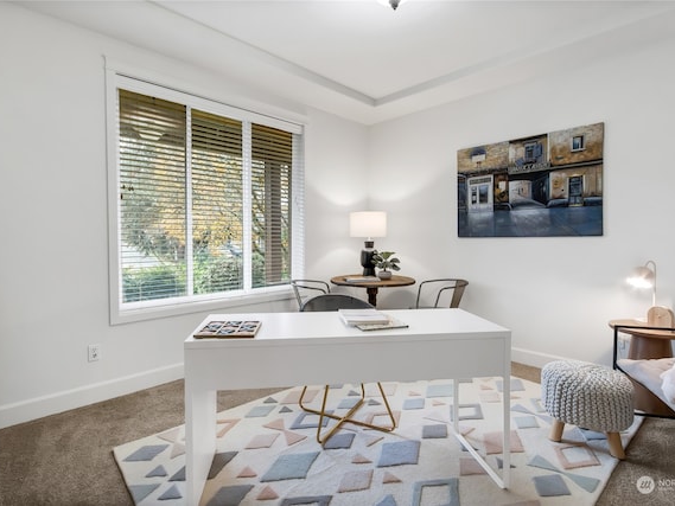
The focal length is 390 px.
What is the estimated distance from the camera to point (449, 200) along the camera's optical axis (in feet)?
12.9

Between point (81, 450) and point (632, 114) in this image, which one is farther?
point (632, 114)

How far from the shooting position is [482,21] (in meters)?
2.61

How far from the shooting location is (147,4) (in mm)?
2394

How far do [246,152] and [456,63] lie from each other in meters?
1.97

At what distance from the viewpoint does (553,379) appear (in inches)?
83.0

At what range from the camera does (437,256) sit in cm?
407

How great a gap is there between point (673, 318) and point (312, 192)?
3113mm

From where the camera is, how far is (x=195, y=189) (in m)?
3.30

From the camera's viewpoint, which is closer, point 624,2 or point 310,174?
point 624,2

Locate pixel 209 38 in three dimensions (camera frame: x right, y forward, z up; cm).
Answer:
(-89, 276, 149)

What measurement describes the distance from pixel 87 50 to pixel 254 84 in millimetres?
1297

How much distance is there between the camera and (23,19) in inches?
93.8

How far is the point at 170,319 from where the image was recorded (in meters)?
3.12

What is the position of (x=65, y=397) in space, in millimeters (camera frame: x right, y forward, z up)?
(-1740, 2567, -927)

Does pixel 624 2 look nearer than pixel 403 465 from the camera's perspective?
No

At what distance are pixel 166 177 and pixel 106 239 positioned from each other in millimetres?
672

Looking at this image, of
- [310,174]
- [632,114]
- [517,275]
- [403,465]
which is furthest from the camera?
[310,174]

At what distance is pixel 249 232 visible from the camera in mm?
3707

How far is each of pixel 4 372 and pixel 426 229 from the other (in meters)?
3.54

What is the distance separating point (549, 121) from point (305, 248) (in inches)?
97.9

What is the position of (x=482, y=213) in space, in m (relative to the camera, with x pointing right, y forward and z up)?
(1.36, 3.67, 0.37)

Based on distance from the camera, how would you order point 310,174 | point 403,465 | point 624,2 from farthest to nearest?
point 310,174
point 624,2
point 403,465
